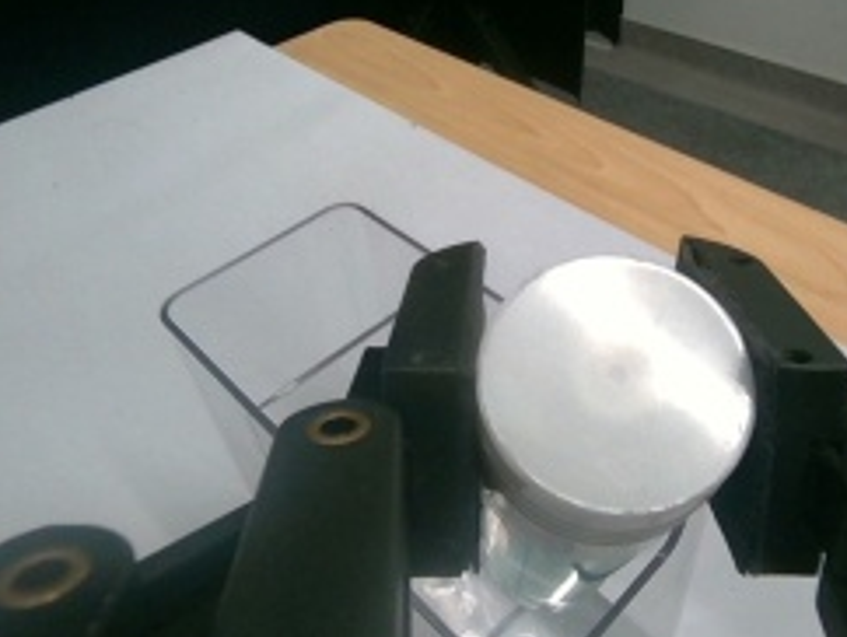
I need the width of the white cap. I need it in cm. The breadth of the white cap is about 2.8 cm.
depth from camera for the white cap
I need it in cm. The distance from the camera to the white cap is 8.1 cm.
